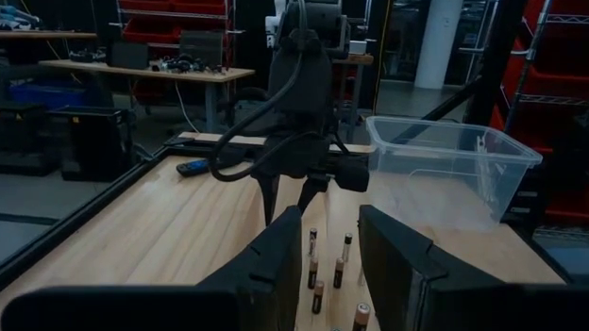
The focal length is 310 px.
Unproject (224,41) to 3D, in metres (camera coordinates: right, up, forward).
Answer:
(-0.745, 1.319, 3.239)

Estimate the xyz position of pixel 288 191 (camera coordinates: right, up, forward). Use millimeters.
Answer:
(-12, -54, 621)

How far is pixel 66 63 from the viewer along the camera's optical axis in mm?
2747

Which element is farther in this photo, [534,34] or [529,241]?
[534,34]

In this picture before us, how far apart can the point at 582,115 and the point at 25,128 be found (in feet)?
10.057

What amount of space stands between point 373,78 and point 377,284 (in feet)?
12.597

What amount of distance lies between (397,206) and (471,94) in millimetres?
324

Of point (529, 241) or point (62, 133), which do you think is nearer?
point (529, 241)

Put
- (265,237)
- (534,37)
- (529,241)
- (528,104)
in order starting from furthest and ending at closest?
1. (528,104)
2. (534,37)
3. (529,241)
4. (265,237)

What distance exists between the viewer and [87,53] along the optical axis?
289.8 centimetres

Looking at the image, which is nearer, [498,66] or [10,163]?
[498,66]

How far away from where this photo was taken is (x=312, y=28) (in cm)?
35.2

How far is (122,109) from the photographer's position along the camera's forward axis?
2297 millimetres

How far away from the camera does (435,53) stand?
499.8 centimetres

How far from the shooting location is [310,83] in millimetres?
289

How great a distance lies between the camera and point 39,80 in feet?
9.472

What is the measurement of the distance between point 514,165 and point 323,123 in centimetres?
32.9

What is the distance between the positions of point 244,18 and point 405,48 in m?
2.928

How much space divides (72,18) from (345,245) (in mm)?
4934

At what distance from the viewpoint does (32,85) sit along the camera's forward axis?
274.9 cm

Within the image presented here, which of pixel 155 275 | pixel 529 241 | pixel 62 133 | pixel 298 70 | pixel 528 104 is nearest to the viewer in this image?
pixel 298 70

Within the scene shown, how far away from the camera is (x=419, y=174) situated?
1.615 feet

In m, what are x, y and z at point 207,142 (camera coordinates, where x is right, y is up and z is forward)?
(-0.228, 0.059, 0.801)
